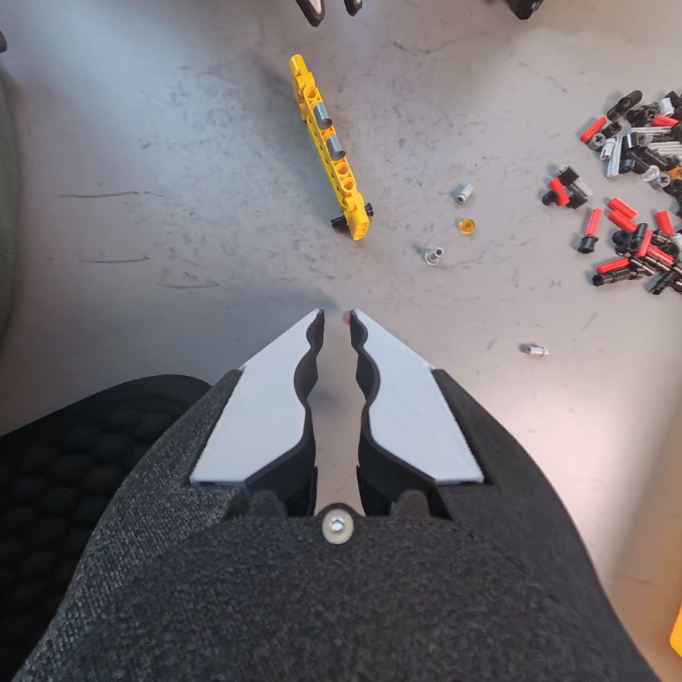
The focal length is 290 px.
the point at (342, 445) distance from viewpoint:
16.4 cm
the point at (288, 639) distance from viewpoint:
4.0 cm
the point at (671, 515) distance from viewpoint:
17.0 cm
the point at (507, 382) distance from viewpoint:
16.7 cm
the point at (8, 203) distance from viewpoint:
15.7 cm
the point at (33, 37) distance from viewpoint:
15.7 cm
